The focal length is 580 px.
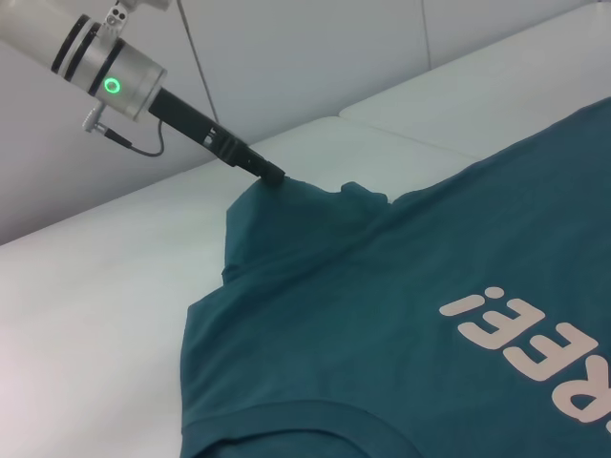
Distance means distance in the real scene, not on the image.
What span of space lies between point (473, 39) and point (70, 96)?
670 millimetres

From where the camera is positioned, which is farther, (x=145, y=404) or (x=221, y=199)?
(x=221, y=199)

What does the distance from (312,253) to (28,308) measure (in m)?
0.301

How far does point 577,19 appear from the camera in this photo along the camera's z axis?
1034 millimetres

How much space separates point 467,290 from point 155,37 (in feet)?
1.847

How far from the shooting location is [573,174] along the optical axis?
56.5cm

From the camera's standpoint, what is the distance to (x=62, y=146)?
783 mm

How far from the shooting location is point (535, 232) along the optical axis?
49.4 centimetres

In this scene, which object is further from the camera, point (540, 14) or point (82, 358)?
point (540, 14)

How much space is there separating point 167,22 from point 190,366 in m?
0.523

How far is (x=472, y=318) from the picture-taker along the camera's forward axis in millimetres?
417

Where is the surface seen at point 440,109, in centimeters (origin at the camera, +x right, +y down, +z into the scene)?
(18.2, -17.1, 81.6)

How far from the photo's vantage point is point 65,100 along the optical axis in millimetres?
763

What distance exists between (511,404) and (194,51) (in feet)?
2.140

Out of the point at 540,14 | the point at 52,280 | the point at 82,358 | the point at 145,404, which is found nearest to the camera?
the point at 145,404

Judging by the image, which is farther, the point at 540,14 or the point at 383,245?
the point at 540,14

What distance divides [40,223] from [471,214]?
23.08 inches

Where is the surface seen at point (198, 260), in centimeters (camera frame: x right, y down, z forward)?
(-11.7, 3.0, 60.1)

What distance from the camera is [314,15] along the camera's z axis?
874 mm

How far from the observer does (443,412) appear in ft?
1.147

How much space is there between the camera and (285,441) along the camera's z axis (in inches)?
14.21

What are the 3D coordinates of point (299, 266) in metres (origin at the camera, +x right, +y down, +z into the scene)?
(-0.011, 0.033, 0.529)

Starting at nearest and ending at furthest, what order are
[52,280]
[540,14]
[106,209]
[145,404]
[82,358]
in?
[145,404] → [82,358] → [52,280] → [106,209] → [540,14]
